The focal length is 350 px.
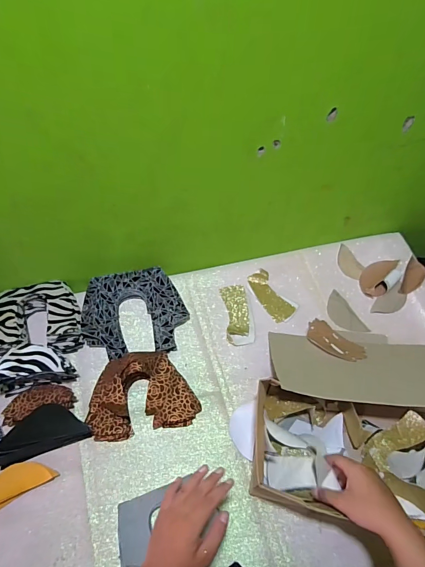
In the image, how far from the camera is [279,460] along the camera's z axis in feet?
1.685

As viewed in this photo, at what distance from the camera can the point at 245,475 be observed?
541 mm

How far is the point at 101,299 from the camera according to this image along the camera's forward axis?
27.62 inches

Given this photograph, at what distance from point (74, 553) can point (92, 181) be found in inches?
22.53

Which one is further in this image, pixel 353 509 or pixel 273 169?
pixel 273 169

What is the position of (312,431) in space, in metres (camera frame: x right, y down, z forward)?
(0.172, 0.258, 0.579)

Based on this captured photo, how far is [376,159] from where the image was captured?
0.702m

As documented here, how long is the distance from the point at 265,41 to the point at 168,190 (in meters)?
0.243

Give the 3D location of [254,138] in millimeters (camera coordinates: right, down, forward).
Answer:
(64, -214, 592)

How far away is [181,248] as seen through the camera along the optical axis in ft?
2.407

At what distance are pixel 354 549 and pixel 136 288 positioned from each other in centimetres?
58.9

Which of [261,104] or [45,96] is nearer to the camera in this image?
[45,96]

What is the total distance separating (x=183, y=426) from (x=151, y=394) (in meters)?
0.079

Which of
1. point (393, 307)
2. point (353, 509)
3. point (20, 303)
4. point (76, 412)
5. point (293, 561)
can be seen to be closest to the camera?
point (353, 509)

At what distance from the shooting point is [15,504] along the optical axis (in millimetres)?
499

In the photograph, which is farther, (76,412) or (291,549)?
(76,412)

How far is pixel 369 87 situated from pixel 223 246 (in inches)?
13.27

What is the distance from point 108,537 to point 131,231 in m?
0.521

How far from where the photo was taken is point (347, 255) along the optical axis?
840 millimetres

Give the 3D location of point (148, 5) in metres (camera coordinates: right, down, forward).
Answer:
(-0.071, -0.293, 0.436)

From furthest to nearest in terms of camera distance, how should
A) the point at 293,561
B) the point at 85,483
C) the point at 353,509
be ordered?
1. the point at 85,483
2. the point at 293,561
3. the point at 353,509

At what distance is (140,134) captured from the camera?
54.9 centimetres

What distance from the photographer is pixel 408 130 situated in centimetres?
66.9
